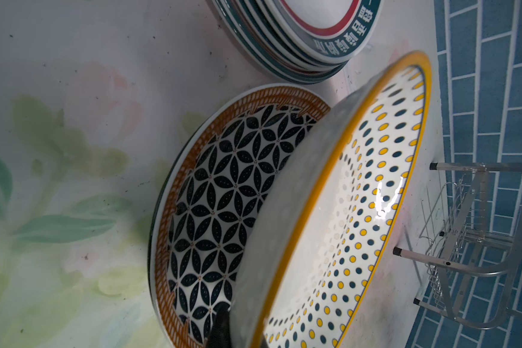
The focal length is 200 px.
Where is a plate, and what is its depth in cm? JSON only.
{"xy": [233, 157], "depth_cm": 14.5}
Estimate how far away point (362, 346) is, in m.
0.407
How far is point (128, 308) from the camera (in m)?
0.143
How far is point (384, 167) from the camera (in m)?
0.159
